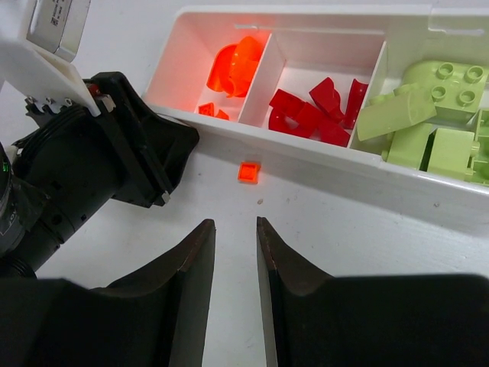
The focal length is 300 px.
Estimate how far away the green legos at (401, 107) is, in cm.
17.6
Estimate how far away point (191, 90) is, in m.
0.293
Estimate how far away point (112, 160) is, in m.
0.201
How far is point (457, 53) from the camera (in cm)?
18.3
